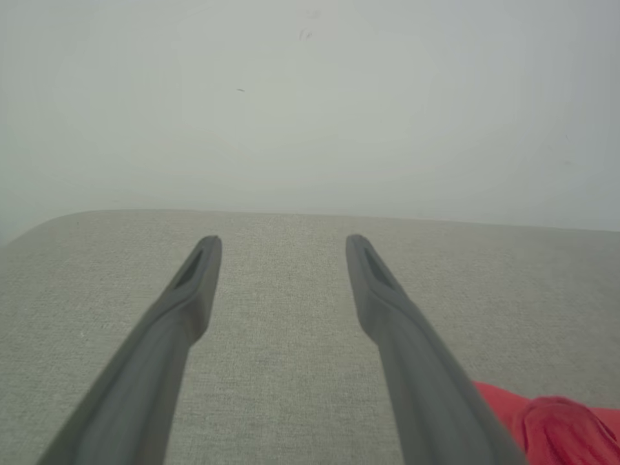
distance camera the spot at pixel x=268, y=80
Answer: 0.539 m
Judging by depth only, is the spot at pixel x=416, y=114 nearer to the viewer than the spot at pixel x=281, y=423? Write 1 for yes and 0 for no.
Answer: 0
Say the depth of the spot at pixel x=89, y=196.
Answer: 0.632 m
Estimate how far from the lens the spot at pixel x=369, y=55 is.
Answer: 0.528 m
